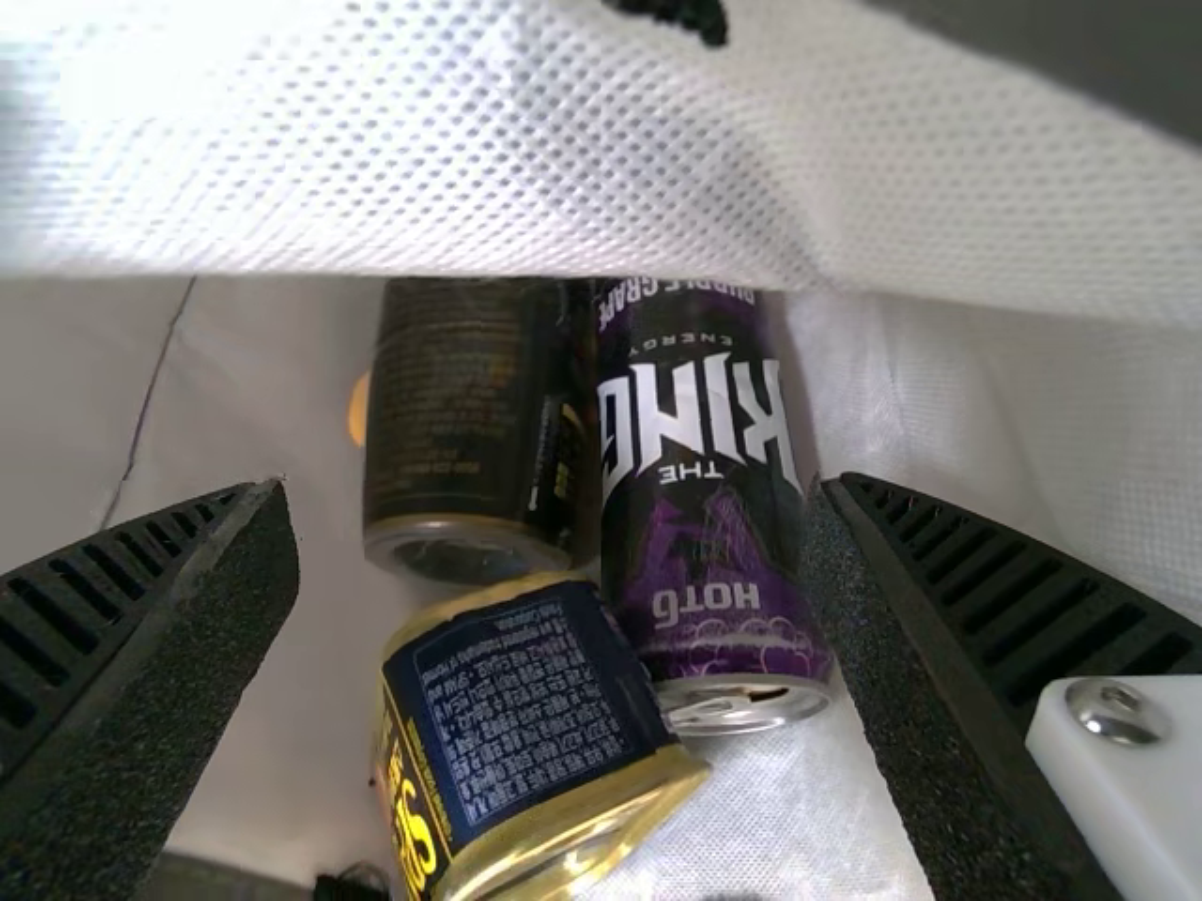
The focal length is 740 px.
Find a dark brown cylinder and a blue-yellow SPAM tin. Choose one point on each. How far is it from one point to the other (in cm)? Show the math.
Dark brown cylinder: at (459, 423), depth ≈ 21.2 cm
Blue-yellow SPAM tin: at (517, 723), depth ≈ 15.0 cm
Gap across the image ≈ 6.8 cm
Depth gap = 21.2 − 15.0 = 6.2 cm
Total distance = √(gap across the image² + depth gap²) = √(6.8² + 6.2²) = 9.2 cm
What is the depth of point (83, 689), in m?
0.070
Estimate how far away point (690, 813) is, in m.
0.205
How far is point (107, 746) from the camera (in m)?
0.068
